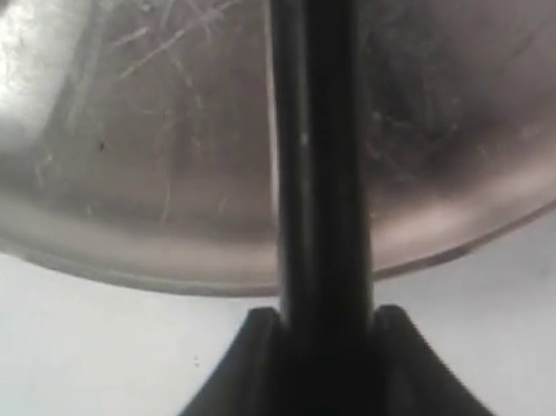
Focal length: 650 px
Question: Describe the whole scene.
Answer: A scratched, shiny metal dish with a rounded rim rests on a white surface and fills the upper part of the view. A dark, blurry rod-like object stretches vertically across the middle, in front of the dish. At the bottom, the rod meets a dark, out-of-focus shape that looks like part of the gripper.

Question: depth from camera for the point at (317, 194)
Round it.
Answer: Its depth is about 10 cm.

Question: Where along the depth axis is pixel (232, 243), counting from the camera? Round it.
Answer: Approximately 16 cm.

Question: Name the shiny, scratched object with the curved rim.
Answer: A metal plate or dish

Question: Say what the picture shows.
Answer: A close-up of a scratched metal dish on a white surface, with a dark rod-like object in front of it.

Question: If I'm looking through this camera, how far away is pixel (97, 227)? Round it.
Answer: 16 cm, roughly.

